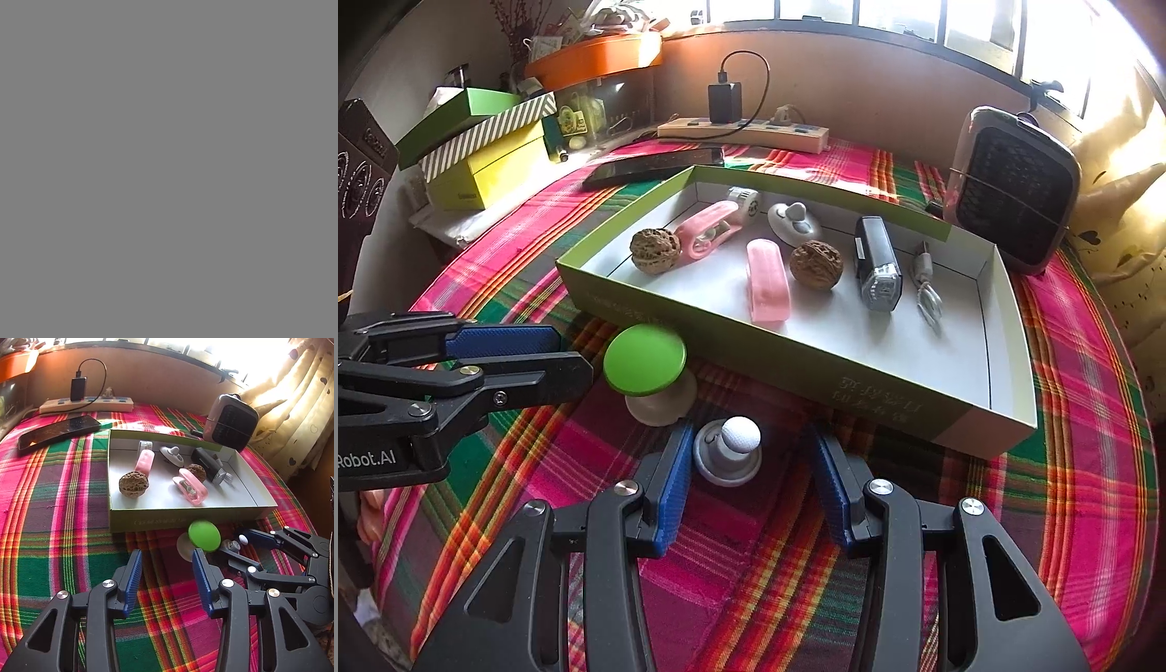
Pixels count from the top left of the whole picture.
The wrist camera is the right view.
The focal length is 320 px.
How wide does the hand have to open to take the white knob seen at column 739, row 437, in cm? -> Something like 1.2 centimeters.
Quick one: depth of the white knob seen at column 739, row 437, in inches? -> I'd estimate 3.9 inches.
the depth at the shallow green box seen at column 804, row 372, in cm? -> Depth: 12.1 centimeters.
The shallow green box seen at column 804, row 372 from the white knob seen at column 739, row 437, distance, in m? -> Estimated: 0.038 meters.
